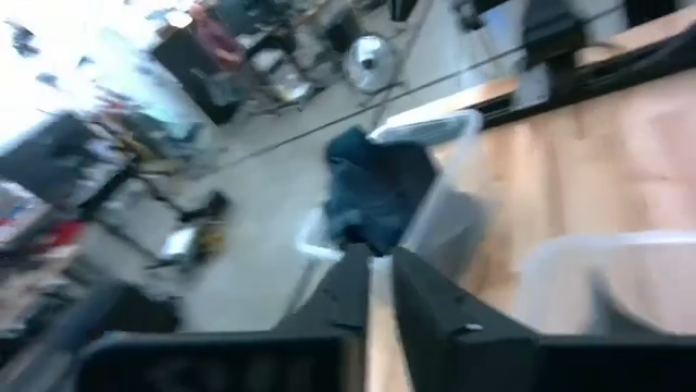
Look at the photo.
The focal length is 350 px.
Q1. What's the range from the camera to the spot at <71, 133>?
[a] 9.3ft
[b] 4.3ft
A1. [a]

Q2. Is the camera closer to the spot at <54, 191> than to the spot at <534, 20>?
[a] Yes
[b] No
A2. [b]

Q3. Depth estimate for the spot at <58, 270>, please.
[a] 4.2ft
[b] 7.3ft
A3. [b]

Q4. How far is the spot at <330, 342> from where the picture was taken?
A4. 0.1ft

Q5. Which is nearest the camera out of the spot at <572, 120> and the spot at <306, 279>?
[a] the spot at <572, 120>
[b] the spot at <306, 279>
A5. [a]

